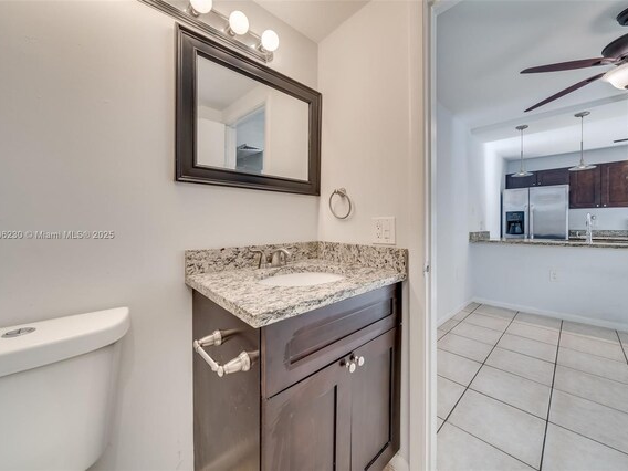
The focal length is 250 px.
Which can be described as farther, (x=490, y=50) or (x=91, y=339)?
(x=490, y=50)

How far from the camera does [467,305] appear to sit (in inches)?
124

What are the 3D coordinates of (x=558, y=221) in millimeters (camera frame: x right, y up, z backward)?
(3689, 207, -3588)

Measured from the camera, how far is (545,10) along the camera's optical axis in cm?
134

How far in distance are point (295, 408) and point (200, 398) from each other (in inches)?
19.4

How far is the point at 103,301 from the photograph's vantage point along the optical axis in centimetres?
87

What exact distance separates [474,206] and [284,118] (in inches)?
122

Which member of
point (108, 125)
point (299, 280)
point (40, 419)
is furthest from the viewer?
point (299, 280)

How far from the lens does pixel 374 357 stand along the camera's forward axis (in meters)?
0.95

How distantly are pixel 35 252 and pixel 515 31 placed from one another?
2.58 metres

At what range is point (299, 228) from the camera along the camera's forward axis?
1421 mm

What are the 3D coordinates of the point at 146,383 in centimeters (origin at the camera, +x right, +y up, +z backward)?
(-61, -54, -96)

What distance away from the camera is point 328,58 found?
4.69 feet

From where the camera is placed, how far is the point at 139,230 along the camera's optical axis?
936 millimetres

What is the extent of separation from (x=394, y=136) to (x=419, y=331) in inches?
33.4

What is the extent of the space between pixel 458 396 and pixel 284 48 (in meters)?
2.28

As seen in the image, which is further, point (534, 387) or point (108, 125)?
point (534, 387)

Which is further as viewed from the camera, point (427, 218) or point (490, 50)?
point (490, 50)

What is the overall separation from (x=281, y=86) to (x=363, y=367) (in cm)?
135

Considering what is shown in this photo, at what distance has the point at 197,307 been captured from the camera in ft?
3.34

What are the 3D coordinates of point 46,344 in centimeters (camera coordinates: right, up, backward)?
(-66, -27, -66)

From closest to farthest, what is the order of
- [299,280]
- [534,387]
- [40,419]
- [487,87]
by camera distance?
[40,419] < [299,280] < [534,387] < [487,87]

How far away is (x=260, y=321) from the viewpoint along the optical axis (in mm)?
617
